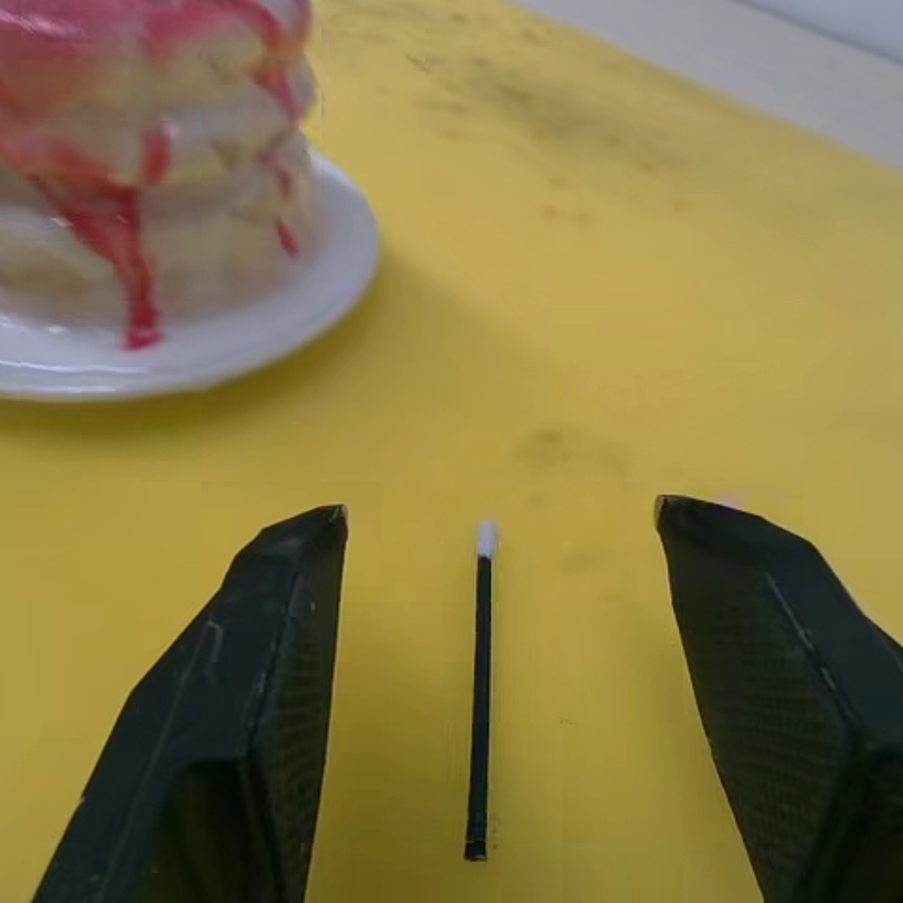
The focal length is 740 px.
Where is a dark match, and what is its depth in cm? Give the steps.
Position in the image: (480, 695)
Edge pixels: (476, 860), (484, 524)
Size in pixels = sqrt((484 - 476)^2 + (860 - 524)^2) = 336 px
Actual size: about 5.6 cm
Distance = focal length * actual size / size in pixels = 740 * 5.6 / 336 = 12.3 cm
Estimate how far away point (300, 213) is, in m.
0.165
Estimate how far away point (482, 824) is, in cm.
10.0
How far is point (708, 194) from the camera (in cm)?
26.1
